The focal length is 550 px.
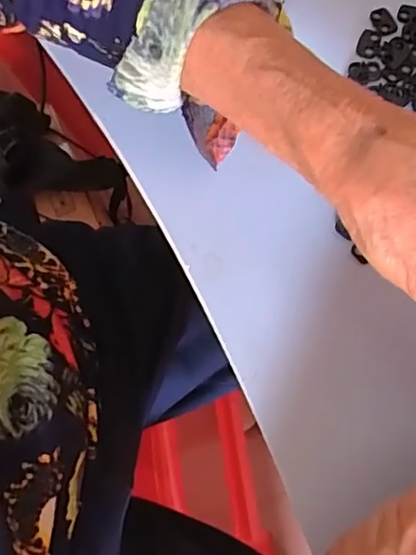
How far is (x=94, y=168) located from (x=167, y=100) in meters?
0.553

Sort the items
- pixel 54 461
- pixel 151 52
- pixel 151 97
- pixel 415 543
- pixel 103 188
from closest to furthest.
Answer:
pixel 415 543 < pixel 151 52 < pixel 151 97 < pixel 54 461 < pixel 103 188

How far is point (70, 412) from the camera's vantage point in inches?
13.10

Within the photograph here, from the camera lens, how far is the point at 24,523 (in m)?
0.299

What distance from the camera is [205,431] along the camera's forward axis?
0.894m

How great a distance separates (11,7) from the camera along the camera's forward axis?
0.265 meters

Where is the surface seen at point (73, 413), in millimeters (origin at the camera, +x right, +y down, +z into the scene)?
(-77, 79, 334)

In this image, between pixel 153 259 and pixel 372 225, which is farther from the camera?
pixel 153 259

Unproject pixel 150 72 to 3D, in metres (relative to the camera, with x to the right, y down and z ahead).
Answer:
(-0.024, -0.088, 0.237)

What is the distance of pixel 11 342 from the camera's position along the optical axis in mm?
336

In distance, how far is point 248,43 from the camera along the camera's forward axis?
201mm

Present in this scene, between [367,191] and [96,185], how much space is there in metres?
0.652

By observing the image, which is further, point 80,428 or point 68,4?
point 80,428

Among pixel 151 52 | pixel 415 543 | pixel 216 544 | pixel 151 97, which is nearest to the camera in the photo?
pixel 415 543

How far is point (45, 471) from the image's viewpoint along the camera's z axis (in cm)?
31.2

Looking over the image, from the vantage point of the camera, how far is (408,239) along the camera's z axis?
0.544 ft

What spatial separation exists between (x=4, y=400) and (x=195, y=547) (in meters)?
0.202

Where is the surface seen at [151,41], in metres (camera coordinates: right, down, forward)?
(-0.022, -0.096, 0.226)

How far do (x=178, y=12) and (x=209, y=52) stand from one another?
0.061 ft

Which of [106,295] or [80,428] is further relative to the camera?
[106,295]

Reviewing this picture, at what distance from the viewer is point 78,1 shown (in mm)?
239

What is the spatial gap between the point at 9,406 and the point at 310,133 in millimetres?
234

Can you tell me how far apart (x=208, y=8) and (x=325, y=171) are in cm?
8.0
